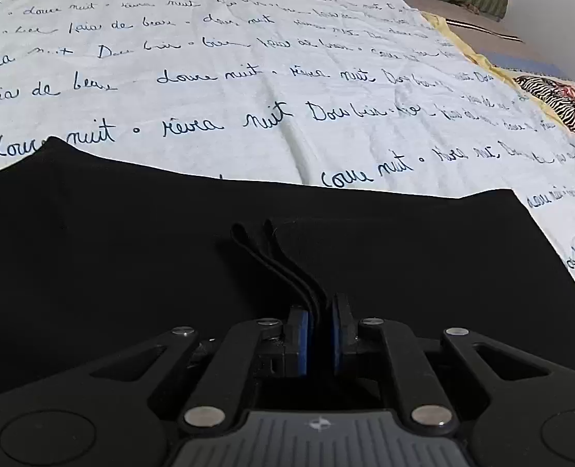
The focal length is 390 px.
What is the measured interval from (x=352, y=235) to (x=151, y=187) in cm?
10.6

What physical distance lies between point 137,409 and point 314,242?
13.4 centimetres

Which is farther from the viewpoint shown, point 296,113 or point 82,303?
point 296,113

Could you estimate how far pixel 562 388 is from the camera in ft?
0.19

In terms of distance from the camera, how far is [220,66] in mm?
308

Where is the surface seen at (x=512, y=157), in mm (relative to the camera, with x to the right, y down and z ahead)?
(230, -76, 346)

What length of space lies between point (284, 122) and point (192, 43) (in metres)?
0.14

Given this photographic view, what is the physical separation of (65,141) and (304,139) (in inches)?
6.42

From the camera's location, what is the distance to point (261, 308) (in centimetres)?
16.3

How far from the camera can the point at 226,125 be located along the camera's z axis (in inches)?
10.17

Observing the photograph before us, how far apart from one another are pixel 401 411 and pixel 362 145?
9.72 inches

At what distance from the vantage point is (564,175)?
399 mm

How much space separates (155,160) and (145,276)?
0.284 ft

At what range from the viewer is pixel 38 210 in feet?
0.53

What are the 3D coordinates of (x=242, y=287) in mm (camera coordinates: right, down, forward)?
(-20, 24, 170)

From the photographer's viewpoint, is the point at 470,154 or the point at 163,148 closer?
the point at 163,148

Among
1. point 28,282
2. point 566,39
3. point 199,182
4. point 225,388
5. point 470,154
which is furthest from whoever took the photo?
point 566,39

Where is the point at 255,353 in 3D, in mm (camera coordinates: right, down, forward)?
(-8, 29, 90)

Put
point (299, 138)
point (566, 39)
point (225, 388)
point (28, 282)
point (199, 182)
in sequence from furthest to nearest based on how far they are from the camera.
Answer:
point (566, 39), point (299, 138), point (199, 182), point (28, 282), point (225, 388)

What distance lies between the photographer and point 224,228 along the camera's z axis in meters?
0.19

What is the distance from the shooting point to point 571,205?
0.33 m

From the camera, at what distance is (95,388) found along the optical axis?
0.07m

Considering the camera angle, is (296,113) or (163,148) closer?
(163,148)
